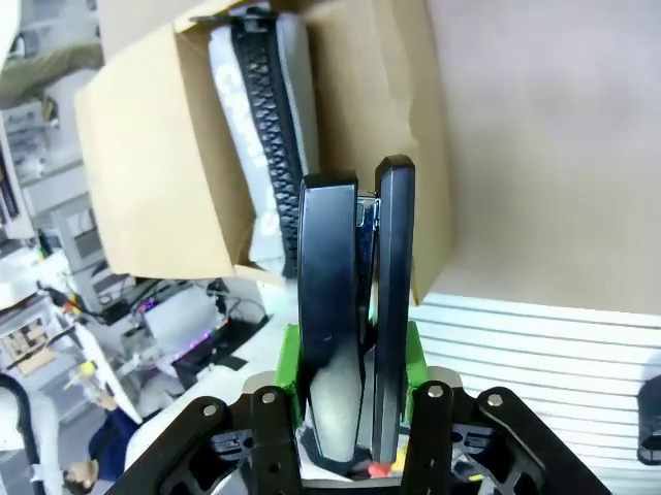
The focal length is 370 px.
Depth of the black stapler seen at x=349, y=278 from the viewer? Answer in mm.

110 mm

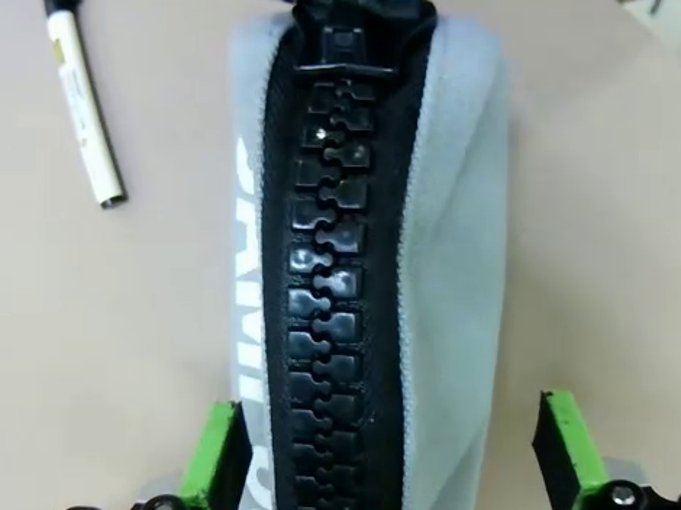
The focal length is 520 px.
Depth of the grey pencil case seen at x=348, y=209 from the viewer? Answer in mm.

97 mm

